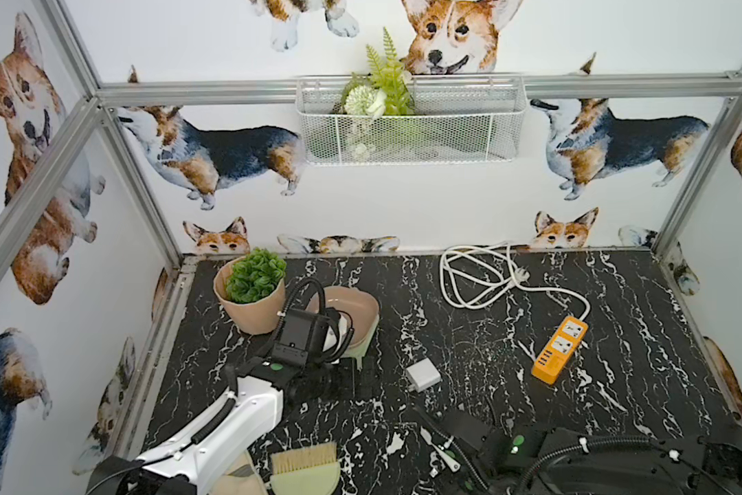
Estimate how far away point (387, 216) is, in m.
1.22
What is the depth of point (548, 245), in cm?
128.6
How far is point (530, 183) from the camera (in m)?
1.14
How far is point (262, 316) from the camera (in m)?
1.03
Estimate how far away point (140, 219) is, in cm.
112.9
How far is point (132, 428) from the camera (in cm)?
98.7
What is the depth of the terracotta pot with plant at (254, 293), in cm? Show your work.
Physical size: about 13.4 cm
Opposite edges: (223, 309), (286, 277)
Size in the image = sqrt((286 - 223)^2 + (309 - 277)^2) = 71 px
Focal length: about 510 px
Depth = focal length * physical size / size in the image = 510 * 13.4 / 71 = 96.3 cm
